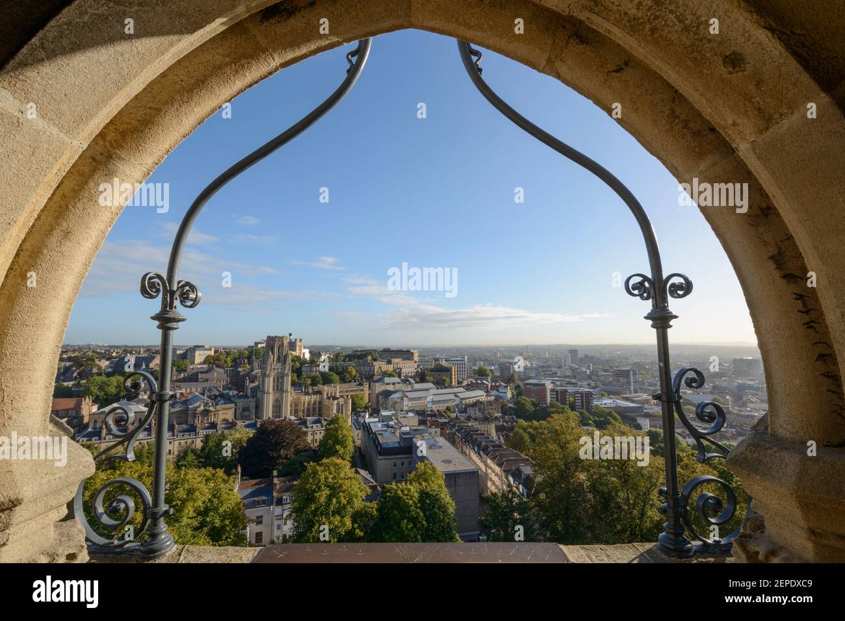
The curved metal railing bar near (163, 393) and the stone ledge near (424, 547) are 68cm apart.
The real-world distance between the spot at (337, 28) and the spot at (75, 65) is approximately 41cm.
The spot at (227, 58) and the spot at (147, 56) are 16cm apart.
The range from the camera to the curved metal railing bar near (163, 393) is 98cm.
